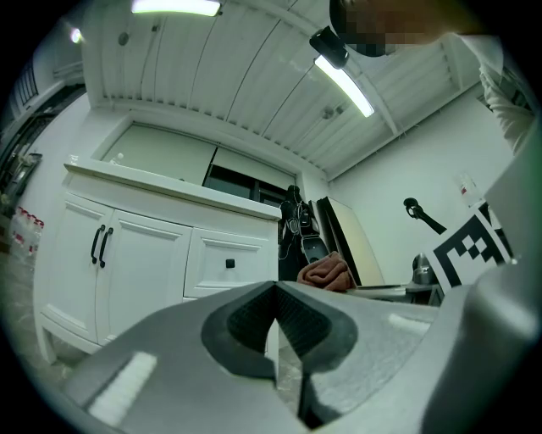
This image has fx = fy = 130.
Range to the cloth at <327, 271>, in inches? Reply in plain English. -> The cloth at <327, 271> sits 5.8 in from the camera.
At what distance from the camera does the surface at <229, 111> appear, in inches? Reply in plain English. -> The surface at <229, 111> appears at a camera distance of 69.1 in.
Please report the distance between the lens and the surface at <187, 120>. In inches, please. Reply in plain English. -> The surface at <187, 120> appears at a camera distance of 63.4 in.
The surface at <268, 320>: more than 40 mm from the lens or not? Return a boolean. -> True
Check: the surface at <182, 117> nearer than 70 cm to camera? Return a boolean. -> False
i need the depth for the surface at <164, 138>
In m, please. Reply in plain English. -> Looking through the camera, the surface at <164, 138> is about 1.555 m away.
